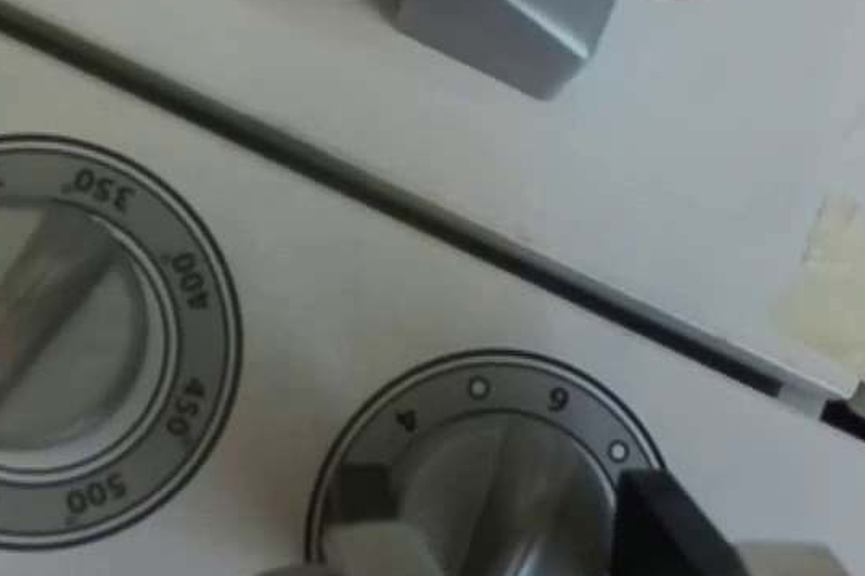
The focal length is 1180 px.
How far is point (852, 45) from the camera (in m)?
0.181
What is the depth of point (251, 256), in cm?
16.7
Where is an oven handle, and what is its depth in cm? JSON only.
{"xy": [507, 2], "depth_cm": 15.2}
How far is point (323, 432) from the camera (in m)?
0.168
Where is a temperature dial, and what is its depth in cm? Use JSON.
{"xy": [492, 441], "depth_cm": 17.0}
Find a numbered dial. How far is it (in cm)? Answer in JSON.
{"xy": [28, 316], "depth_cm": 15.0}
